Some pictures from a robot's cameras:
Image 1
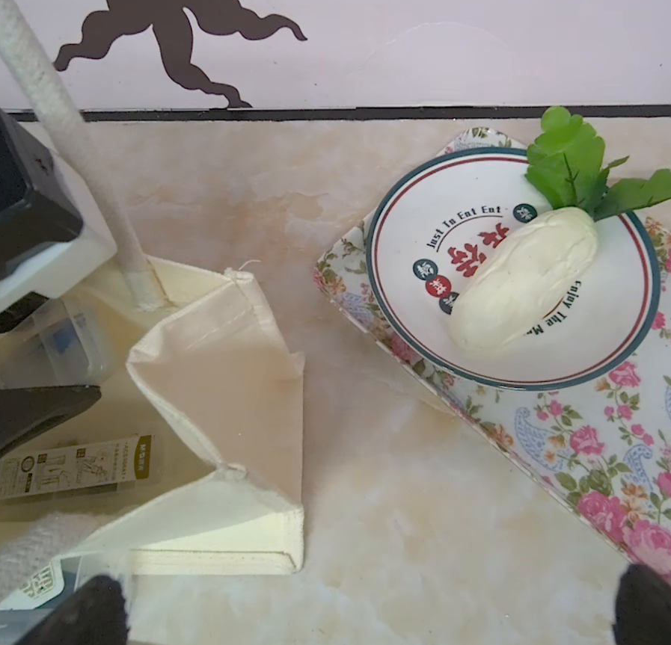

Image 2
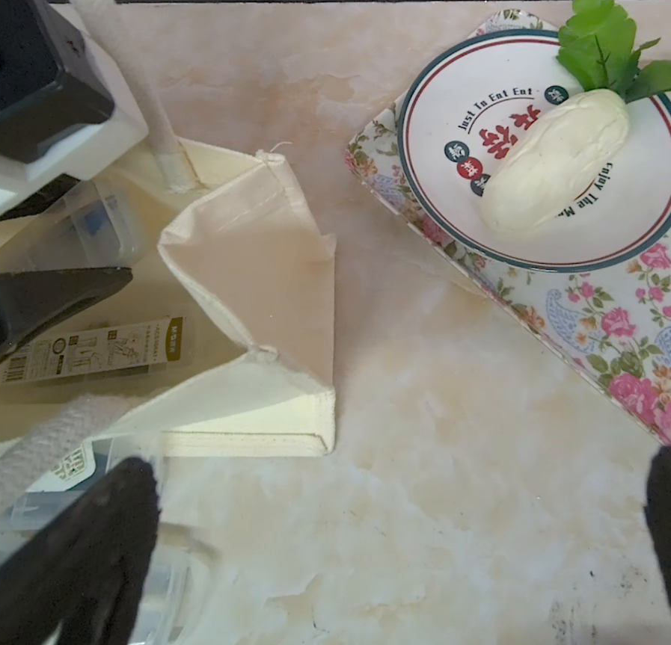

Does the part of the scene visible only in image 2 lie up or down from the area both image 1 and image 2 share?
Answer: down
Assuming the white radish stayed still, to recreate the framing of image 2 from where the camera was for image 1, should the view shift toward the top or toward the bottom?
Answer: toward the bottom
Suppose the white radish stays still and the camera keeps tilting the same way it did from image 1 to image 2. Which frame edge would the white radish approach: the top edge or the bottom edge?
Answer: the top edge
